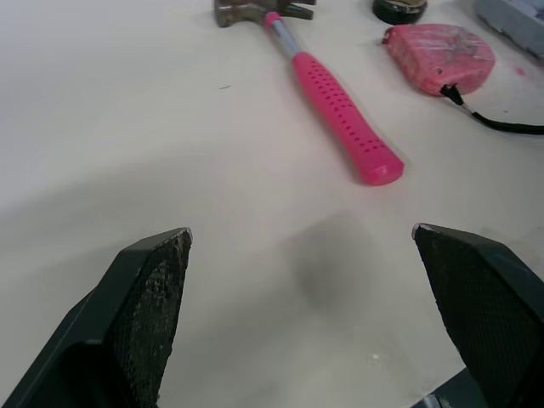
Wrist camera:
Q: Please determine how far apart the spot at <520, 34> and the spot at <510, 280> are.
A) 555 millimetres
B) 257 millimetres
A: B
Q: Now determine: the spot at <287, 46> or the spot at <510, 280>, which is farther from the camera?
A) the spot at <287, 46>
B) the spot at <510, 280>
A: A
Q: Does the spot at <396, 394> or the spot at <488, 52> sit farther from the camera?
A) the spot at <396, 394>
B) the spot at <488, 52>
A: B
Q: Which is at a greater distance from the camera, the spot at <301, 110> or the spot at <340, 305>?
A) the spot at <301, 110>
B) the spot at <340, 305>
A: A
Q: how far is it the spot at <287, 46> to the spot at <488, 52>
A) 128 millimetres
B) 67 millimetres
A: A
Q: What's the range from the camera to the spot at <520, 34>?
A) 352 millimetres
B) 518 millimetres
C) 239 millimetres
A: C
